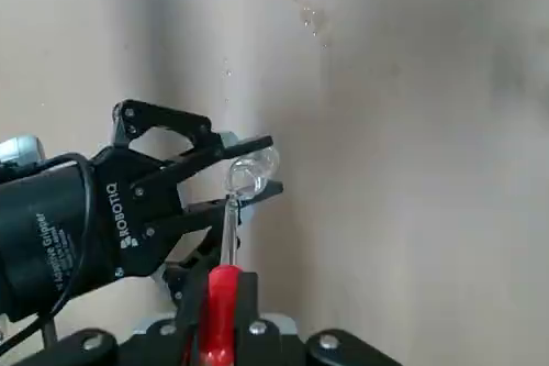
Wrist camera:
Measured from the fingertips, the red-topped dropper located at (220, 322) is 1.0 inches away.
